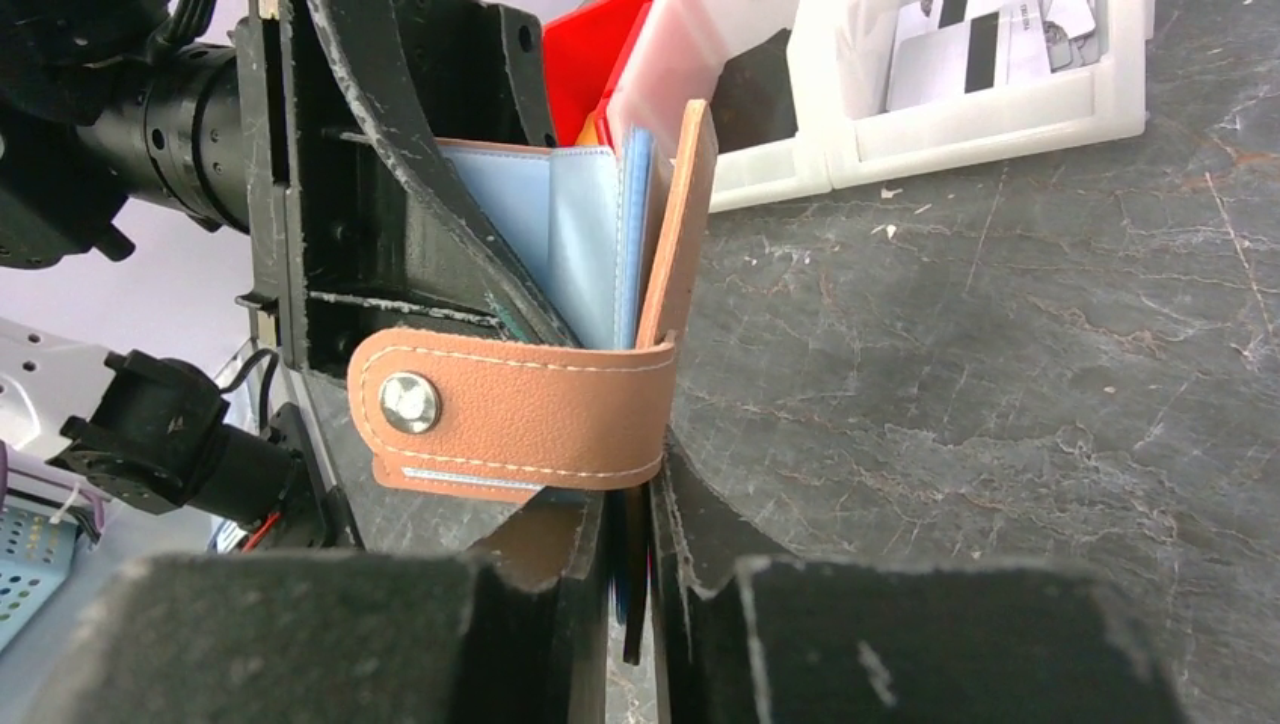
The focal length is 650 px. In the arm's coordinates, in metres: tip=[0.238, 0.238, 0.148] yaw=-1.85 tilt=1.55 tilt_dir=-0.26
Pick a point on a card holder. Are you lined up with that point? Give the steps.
Card holder: pixel (553, 414)
Going straight down, the gripper lands at: (830, 601)
Offset right in the picture ≈ 0.018 m, ignoring height (the point only appears left of the landing spot because of the viewpoint)
Offset up in the picture ≈ -0.028 m, ignoring height (the point only appears above the landing spot because of the viewpoint)
Picture right, in the arm's axes = (cos(yaw), sin(yaw)) = (cos(-1.85), sin(-1.85)) = (-0.276, -0.961)
Picture up, in the arm's axes = (-sin(yaw), cos(yaw)) = (0.961, -0.276)
Move = offset right × picture right + offset up × picture up = 0.018 × (-0.276, -0.961) + (-0.028) × (0.961, -0.276) = (-0.032, -0.010) m
Target = tip + move = (0.238, 0.238) + (-0.032, -0.010) = (0.206, 0.228) m
Length of the move = √((-0.032)² + (-0.010)²) = 0.034 m
Lined up (within 0.02 m)? 0.034 ≥ 0.02, so no
